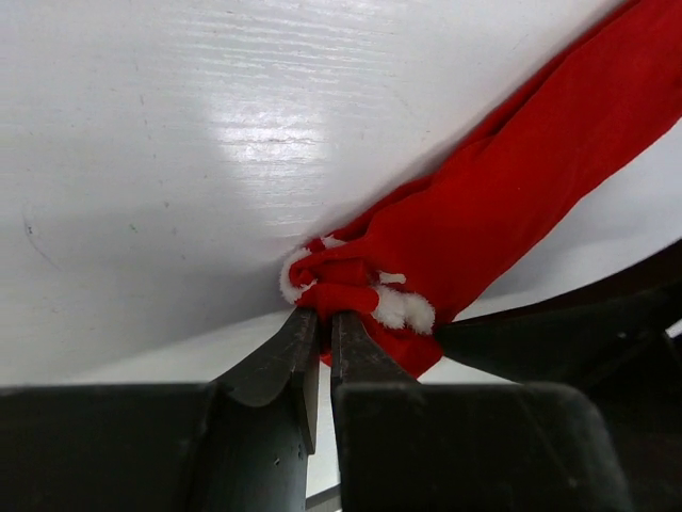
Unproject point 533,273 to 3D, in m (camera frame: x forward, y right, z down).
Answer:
(0.228, 0.104, 0.006)

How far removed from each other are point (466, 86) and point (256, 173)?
7.5cm

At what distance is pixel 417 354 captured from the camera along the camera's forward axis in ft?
0.555

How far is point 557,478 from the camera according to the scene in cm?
3.0

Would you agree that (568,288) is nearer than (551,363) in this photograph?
No

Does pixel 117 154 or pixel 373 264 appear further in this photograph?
pixel 373 264

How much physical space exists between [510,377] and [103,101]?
0.595 feet

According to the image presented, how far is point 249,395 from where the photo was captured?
6.9cm

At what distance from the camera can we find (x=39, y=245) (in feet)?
0.329

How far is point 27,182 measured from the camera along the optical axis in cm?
9.2

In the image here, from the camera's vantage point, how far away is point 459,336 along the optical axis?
0.174m

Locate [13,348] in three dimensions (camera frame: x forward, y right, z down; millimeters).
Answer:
(111, -89, 23)

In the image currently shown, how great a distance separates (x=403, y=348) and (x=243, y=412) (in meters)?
0.126

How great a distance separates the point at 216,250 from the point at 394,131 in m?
0.067

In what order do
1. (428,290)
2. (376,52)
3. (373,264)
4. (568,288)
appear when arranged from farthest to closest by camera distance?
(568,288), (428,290), (373,264), (376,52)

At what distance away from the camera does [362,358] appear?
90 millimetres

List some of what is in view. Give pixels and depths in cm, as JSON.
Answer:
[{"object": "red sock", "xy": [512, 204], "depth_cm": 16.2}]

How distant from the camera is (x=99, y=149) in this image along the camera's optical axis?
95 millimetres
